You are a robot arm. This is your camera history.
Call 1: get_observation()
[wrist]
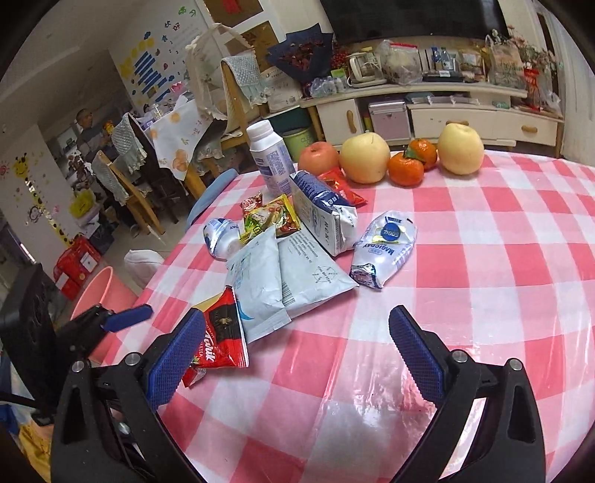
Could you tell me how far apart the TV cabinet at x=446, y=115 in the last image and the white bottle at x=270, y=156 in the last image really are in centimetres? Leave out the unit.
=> 119.8
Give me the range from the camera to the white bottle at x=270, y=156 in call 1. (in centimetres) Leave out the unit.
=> 33.6
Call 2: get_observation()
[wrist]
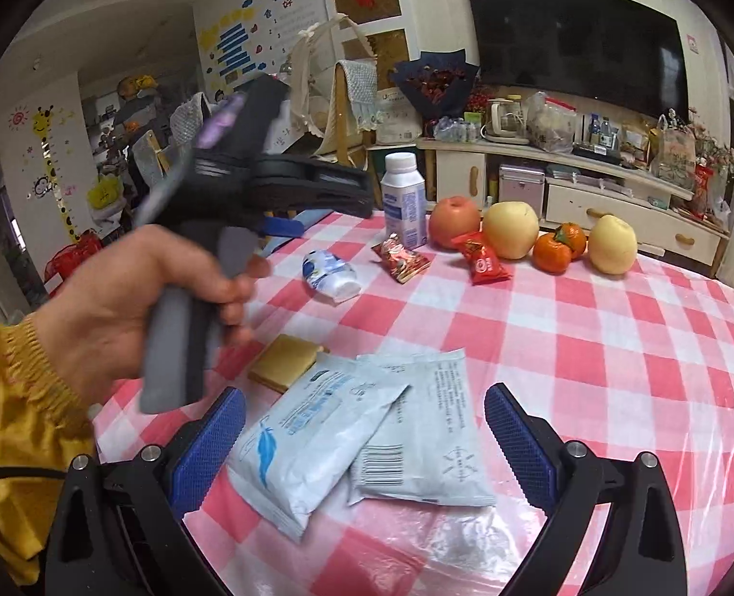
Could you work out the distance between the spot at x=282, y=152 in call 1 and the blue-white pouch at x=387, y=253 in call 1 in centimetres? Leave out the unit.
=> 23.7
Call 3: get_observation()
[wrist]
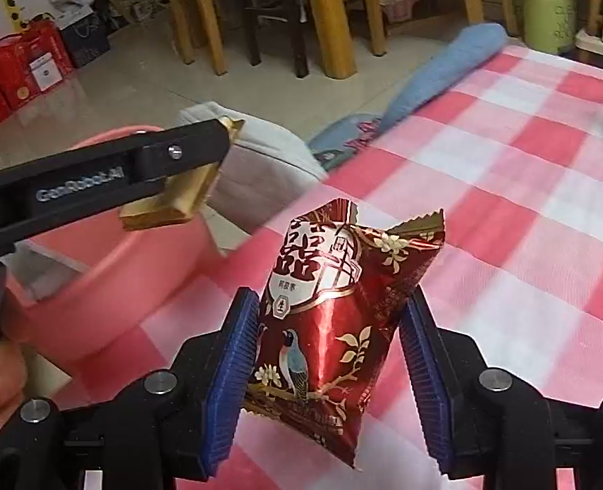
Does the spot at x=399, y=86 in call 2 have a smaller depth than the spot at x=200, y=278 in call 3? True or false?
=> False.
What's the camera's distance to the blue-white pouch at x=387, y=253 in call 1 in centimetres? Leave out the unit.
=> 20.6
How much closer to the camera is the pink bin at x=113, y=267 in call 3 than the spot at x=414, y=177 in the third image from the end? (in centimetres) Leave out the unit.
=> 4.2
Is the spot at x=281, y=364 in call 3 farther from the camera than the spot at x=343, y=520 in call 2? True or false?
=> False.
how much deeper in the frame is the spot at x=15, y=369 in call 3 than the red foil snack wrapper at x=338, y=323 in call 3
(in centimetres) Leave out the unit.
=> 3.0
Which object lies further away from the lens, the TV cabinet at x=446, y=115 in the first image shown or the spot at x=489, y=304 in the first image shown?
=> TV cabinet at x=446, y=115 in the first image shown
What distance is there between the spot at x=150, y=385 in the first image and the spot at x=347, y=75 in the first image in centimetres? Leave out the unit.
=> 155.0
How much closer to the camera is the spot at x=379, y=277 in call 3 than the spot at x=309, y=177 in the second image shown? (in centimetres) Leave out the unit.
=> 5.1
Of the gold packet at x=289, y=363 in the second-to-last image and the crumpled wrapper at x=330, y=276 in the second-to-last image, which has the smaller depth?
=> gold packet
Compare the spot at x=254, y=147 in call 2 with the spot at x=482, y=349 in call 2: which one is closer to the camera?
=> spot at x=254, y=147 in call 2
